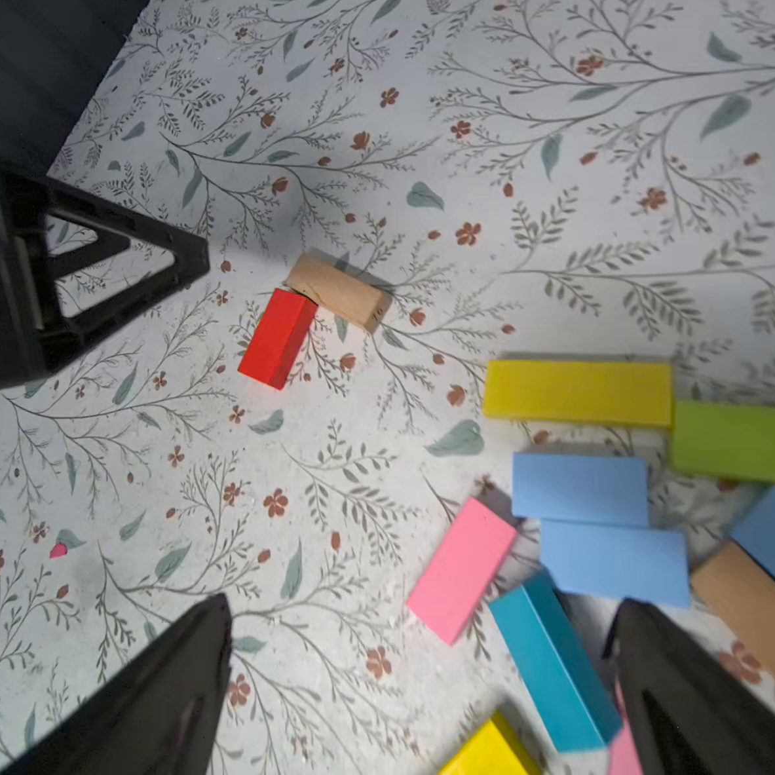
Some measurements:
Q1. If the pink block at (460, 569) were shoved straight toward the building blocks, which way would it slide in the camera's view, left or right? Answer in JSON.
A1. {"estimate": "right"}

Q2. Discarding the one that sits lower in the picture, which of the teal block at (553, 669) or the green block at (755, 446) is kept? Answer in JSON.
A2. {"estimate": "the green block"}

Q3. If the gripper needs to retreat from the building blocks, does it go left or right from the camera's viewpoint? Answer in JSON.
A3. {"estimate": "left"}

Q4. Which direction, left or right in the image, do you nudge the yellow block at (576, 394) to move it farther from the green block at (755, 446)? Answer in JSON.
A4. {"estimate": "left"}

Q5. In OpenGL-style texture coordinates with v = 0 at the bottom of the image, which has the greater v, the yellow block at (576, 394) or the pink block at (460, 569)? Answer in JSON.
A5. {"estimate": "the yellow block"}

Q6. If the robot must leave behind whichever item appears nearer the top of the photo, which of the teal block at (553, 669) or the green block at (755, 446) does it take? Answer in JSON.
A6. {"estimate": "the teal block"}

